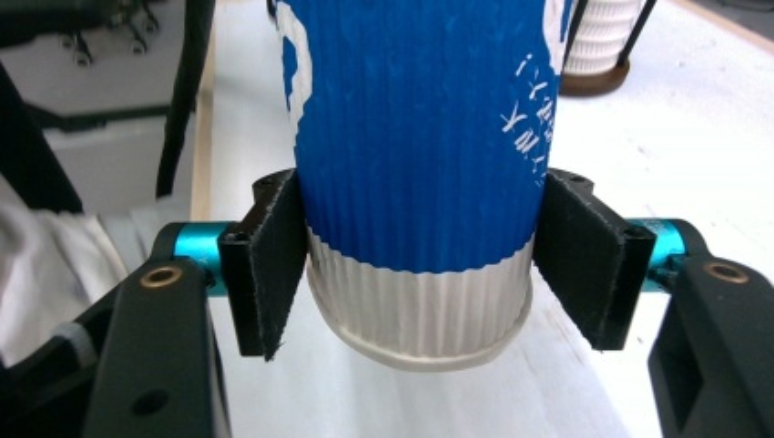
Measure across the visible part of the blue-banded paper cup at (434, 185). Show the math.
Physical size ≈ 5.2 cm
Edge pixels: (302, 185), (543, 185)
Size in the image = 543 - 302 = 241 px
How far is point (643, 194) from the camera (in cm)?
25.1
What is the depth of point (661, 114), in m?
0.309
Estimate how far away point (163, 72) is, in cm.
152.5
